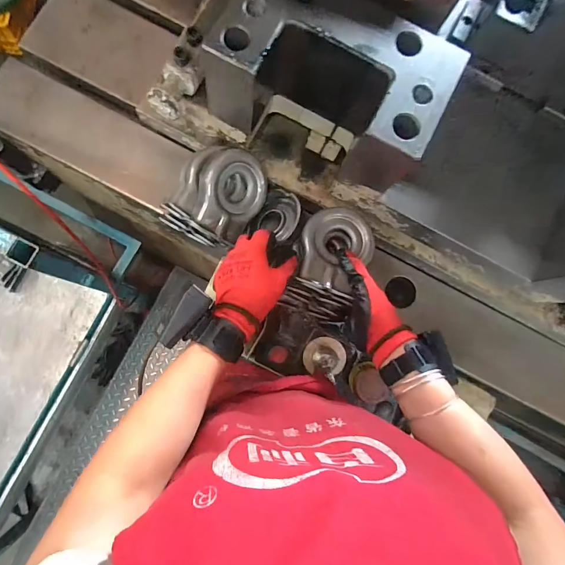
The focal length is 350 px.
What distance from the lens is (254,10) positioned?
35.4 cm

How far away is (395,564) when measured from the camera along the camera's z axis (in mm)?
171

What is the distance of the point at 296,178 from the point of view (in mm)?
539

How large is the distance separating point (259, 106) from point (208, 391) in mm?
350

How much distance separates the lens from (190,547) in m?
0.173

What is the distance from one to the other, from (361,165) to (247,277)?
0.723 ft

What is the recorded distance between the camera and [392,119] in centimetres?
35.6

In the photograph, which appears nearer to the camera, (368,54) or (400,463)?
(400,463)

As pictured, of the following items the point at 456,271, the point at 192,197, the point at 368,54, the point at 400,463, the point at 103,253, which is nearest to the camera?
the point at 400,463

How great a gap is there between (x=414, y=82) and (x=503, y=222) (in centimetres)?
22.4

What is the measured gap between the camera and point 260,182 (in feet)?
1.629

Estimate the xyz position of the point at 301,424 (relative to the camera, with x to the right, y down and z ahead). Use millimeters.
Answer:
(17, 135, 328)

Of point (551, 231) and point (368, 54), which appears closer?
point (368, 54)

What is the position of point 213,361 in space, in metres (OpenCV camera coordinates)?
(-0.074, 0.084, 0.358)

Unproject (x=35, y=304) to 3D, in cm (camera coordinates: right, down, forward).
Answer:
(-65.4, 5.7, 85.8)

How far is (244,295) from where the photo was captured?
0.392 metres

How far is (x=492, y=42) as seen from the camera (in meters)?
0.462

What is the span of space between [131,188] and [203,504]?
55.1cm

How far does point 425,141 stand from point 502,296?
320 mm

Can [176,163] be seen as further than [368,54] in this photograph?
Yes

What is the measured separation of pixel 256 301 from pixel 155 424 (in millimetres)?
165

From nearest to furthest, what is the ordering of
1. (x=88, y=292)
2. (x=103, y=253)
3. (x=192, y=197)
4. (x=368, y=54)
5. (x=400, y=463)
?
(x=400, y=463) < (x=368, y=54) < (x=192, y=197) < (x=88, y=292) < (x=103, y=253)

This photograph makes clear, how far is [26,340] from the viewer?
33.24 inches
